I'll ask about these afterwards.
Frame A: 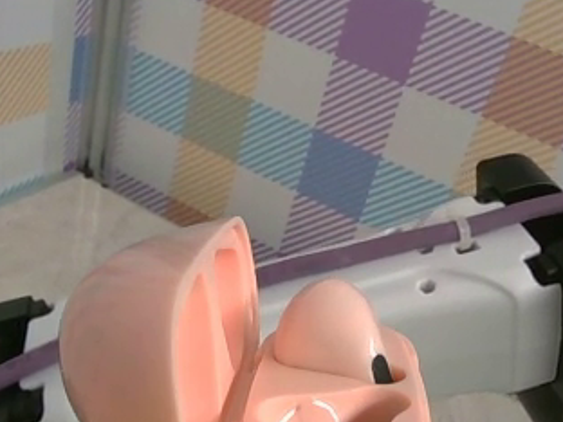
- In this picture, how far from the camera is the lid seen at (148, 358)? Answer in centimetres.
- Around 6.6 centimetres.
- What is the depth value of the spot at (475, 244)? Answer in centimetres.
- Around 24.3 centimetres.
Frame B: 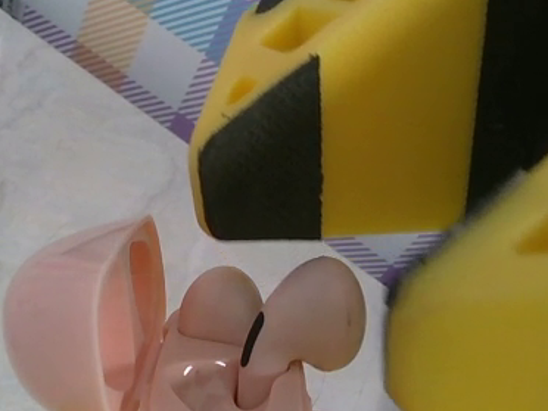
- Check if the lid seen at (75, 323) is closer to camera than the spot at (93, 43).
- Yes.
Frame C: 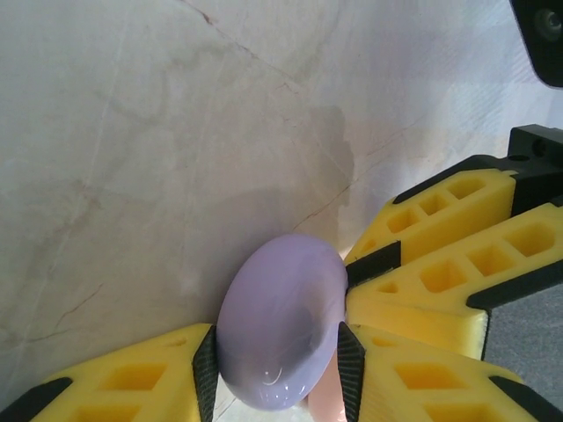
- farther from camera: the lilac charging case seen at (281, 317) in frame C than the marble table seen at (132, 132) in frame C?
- Yes.
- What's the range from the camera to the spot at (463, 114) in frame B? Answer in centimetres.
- Around 10.1 centimetres.
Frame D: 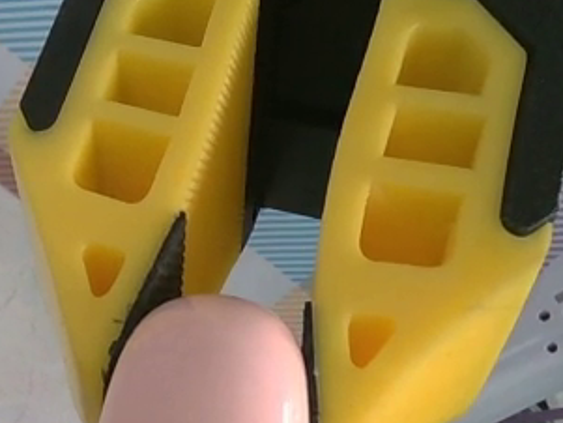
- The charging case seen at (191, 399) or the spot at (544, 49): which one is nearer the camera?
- The charging case seen at (191, 399).
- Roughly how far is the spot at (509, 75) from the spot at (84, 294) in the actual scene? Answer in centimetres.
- Around 5.8 centimetres.
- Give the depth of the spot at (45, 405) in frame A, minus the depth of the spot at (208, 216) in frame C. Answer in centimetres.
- 13.5 centimetres.
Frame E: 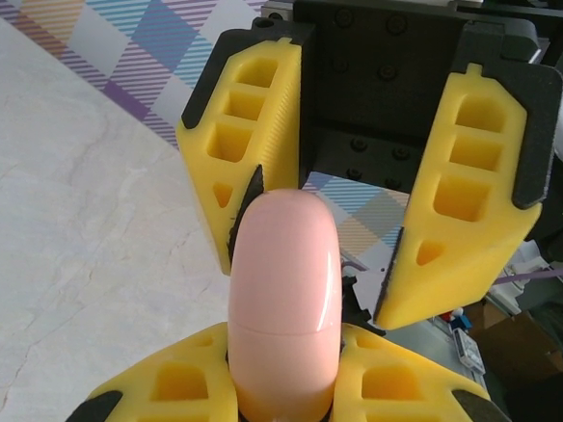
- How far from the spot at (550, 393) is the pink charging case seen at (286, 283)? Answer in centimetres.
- Around 352.5 centimetres.
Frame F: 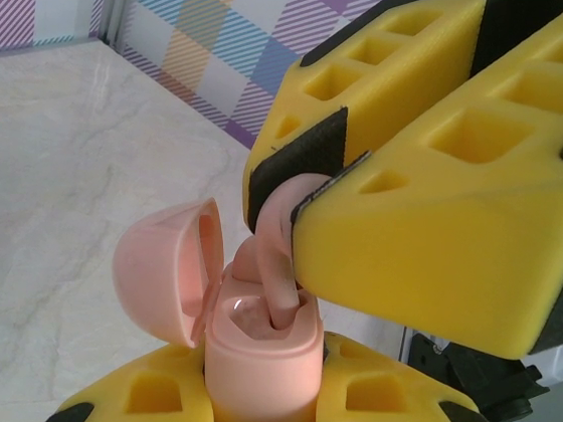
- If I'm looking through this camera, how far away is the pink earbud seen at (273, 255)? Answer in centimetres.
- Around 7.0 centimetres.
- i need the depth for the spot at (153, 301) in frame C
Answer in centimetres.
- Around 7.9 centimetres.
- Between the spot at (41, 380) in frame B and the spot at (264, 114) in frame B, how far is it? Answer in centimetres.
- Around 4.3 centimetres.
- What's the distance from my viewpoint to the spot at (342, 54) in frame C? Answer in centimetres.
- Around 10.6 centimetres.
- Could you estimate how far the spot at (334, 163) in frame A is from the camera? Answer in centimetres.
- Around 84.3 centimetres.
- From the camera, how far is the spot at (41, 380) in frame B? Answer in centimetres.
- Around 6.5 centimetres.
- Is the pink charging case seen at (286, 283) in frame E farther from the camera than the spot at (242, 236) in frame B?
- No.
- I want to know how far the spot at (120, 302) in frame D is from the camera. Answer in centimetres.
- Around 8.0 centimetres.
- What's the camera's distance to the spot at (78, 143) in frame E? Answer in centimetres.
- Around 52.7 centimetres.
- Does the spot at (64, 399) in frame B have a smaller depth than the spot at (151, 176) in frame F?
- Yes.
